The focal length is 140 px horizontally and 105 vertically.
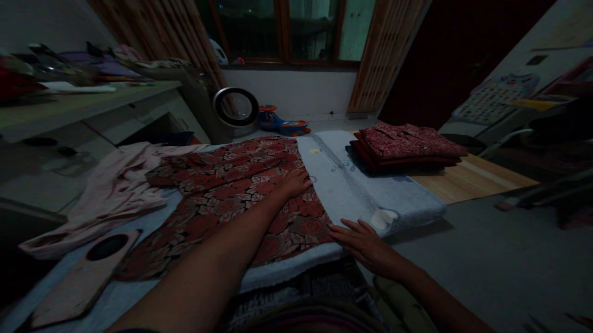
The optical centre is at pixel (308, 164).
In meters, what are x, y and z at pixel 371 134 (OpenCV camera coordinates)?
(0.220, -0.140, 0.501)

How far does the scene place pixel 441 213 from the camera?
0.405 meters

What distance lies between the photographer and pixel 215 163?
0.562 m

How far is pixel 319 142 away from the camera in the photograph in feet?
2.411

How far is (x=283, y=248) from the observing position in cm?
31.0

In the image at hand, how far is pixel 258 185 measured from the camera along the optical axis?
1.546 ft

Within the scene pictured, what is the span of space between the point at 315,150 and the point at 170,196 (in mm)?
557

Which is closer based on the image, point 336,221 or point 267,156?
point 336,221

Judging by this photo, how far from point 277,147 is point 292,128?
1298 millimetres

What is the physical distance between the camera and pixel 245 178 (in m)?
0.500

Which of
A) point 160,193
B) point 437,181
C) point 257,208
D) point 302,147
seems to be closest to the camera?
point 257,208

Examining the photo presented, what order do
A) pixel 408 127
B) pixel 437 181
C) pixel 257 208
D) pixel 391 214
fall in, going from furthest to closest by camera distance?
pixel 408 127 → pixel 437 181 → pixel 391 214 → pixel 257 208

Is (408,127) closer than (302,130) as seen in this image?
Yes

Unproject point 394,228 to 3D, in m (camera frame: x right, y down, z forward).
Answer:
(0.231, 0.230, 0.386)

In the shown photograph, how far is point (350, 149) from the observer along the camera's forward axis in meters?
0.596

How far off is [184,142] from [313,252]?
962 mm

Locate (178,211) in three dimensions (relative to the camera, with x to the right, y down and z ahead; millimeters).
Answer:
(-348, 166, 382)

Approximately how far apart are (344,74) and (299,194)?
2.366m

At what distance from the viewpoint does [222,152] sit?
633 mm

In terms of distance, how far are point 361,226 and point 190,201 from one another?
18.91 inches

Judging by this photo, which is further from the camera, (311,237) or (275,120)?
(275,120)

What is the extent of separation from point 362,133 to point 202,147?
695 mm

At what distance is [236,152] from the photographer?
0.647 meters
